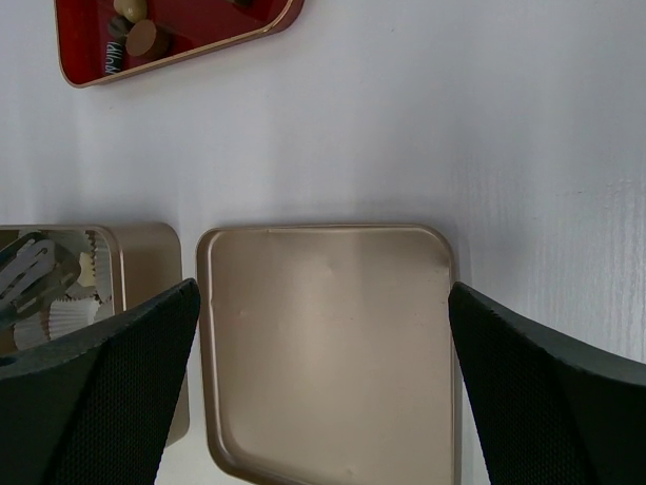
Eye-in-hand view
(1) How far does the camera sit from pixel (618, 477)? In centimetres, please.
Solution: 6.5
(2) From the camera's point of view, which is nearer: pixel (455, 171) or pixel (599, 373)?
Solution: pixel (599, 373)
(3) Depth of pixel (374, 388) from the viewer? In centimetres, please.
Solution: 25.6
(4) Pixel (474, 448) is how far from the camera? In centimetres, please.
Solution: 22.9
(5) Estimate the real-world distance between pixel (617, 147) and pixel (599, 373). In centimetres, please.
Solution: 16.2
